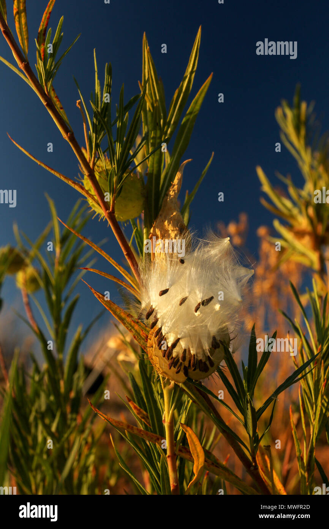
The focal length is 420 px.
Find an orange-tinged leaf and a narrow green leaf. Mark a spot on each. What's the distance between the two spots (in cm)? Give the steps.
Orange-tinged leaf: pixel (181, 453), depth ≈ 16.3 cm
Narrow green leaf: pixel (183, 138), depth ≈ 18.2 cm
Gap in the image plane ≈ 12.9 cm
Depth gap = 18.2 - 16.3 = 1.9 cm
Total distance = √(gap in the image plane² + depth gap²) = √(12.9² + 1.9²) = 13.0 cm
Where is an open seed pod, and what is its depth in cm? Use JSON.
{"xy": [189, 297], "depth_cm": 15.0}
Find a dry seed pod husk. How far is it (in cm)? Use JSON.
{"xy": [181, 375], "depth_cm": 14.6}
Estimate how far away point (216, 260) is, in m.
0.162
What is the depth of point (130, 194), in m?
0.174
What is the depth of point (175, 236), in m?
0.155
